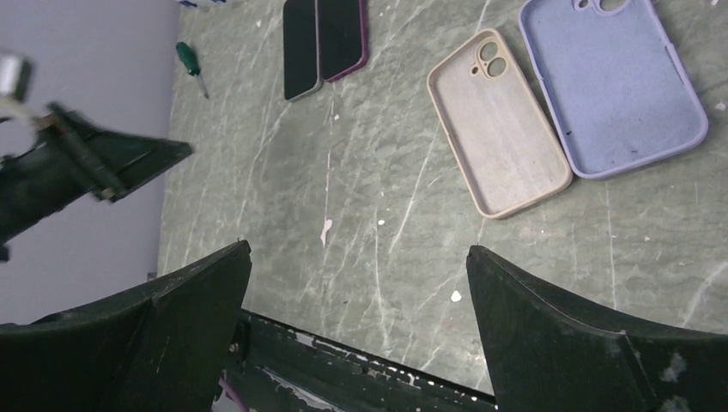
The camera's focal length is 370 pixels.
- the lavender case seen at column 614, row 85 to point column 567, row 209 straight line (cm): 9.0
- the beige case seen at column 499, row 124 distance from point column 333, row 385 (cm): 31.7
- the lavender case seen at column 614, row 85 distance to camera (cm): 25.0
